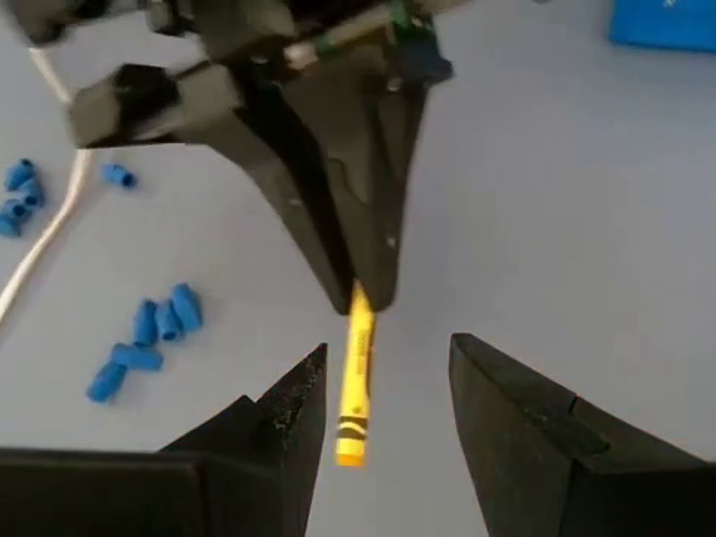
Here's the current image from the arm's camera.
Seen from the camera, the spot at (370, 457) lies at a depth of 21.6cm.
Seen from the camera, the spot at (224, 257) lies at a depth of 26.2cm.
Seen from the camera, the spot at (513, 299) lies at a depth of 23.4cm.
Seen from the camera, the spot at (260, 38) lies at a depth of 13.1cm.
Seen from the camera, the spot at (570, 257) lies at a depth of 23.7cm.
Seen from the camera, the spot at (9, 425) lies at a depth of 24.4cm.
